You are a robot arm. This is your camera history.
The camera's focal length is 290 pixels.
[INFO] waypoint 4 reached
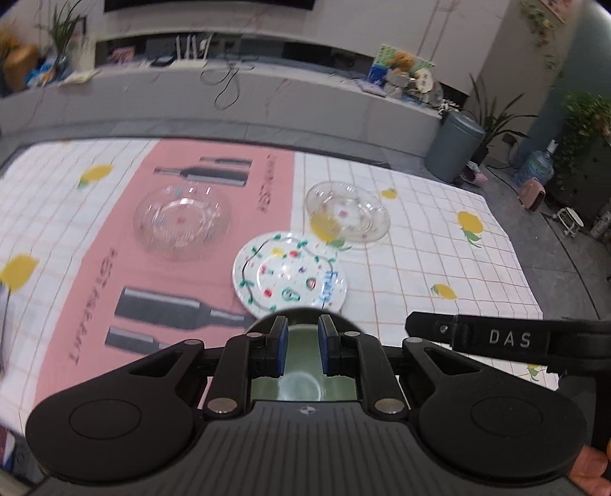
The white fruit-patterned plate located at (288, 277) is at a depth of 37.3 cm.
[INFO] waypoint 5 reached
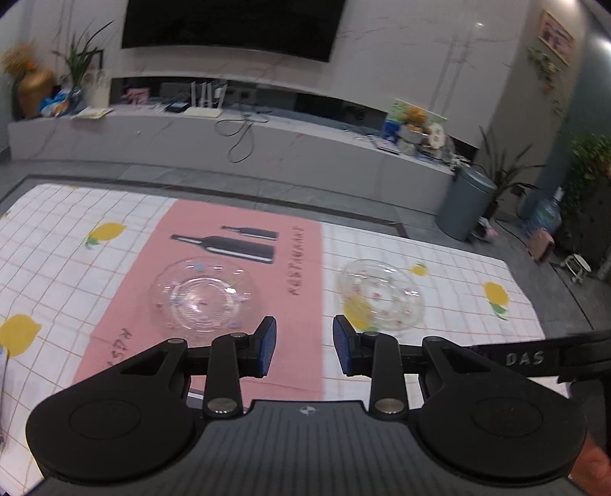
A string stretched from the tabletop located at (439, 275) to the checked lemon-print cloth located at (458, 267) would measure 8.1 cm.
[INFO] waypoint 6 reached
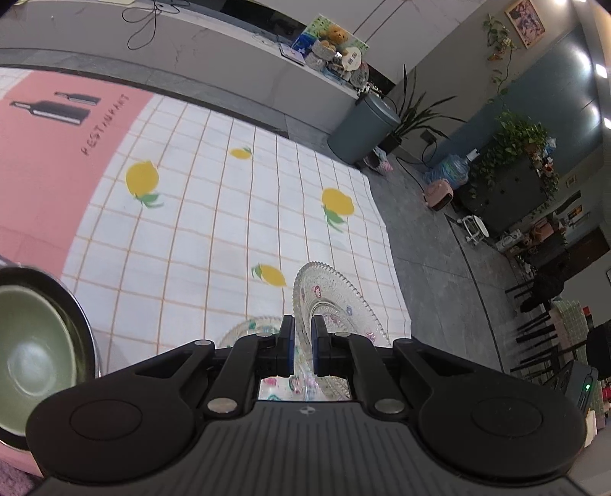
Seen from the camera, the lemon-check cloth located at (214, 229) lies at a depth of 36.1 cm.
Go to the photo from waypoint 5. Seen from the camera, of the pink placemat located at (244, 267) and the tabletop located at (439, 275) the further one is the tabletop.
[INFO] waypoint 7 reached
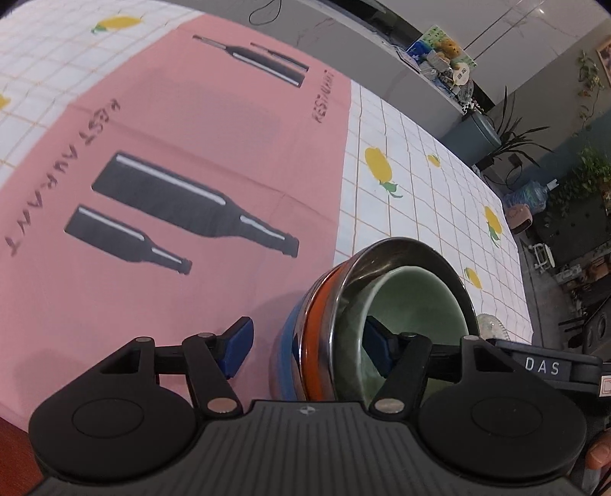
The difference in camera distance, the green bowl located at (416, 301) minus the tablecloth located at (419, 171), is -25.7 cm.
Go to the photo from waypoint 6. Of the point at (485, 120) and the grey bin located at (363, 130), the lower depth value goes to the grey bin located at (363, 130).
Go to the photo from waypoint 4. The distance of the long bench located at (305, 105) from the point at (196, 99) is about 59.8 cm.
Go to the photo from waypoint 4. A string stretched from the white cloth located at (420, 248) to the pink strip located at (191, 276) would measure 37.5 cm.
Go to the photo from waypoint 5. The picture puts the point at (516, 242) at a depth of 183.1 cm.
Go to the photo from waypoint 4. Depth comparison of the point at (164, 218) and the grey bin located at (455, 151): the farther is the grey bin located at (455, 151).
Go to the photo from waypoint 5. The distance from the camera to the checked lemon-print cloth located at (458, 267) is 57.4 cm.
